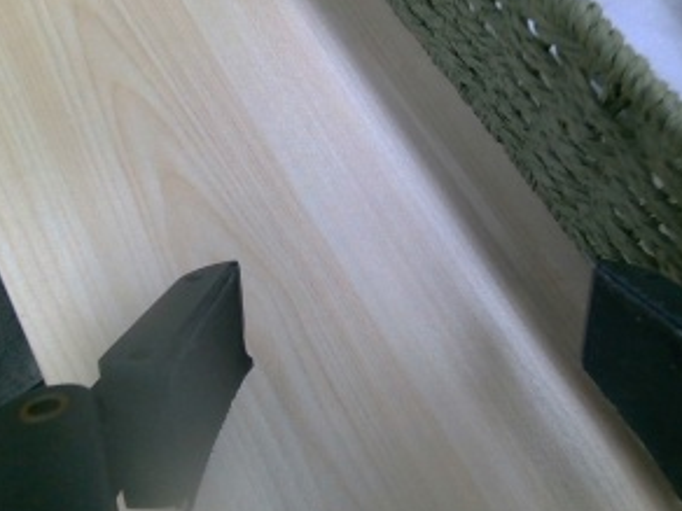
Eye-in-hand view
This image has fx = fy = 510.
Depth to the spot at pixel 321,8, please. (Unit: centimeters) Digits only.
18.6
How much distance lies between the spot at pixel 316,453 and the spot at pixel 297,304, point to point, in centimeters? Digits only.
4.7
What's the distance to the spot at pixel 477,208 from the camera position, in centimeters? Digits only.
16.3
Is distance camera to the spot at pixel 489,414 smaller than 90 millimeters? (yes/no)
no
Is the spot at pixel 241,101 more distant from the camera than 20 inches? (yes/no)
no
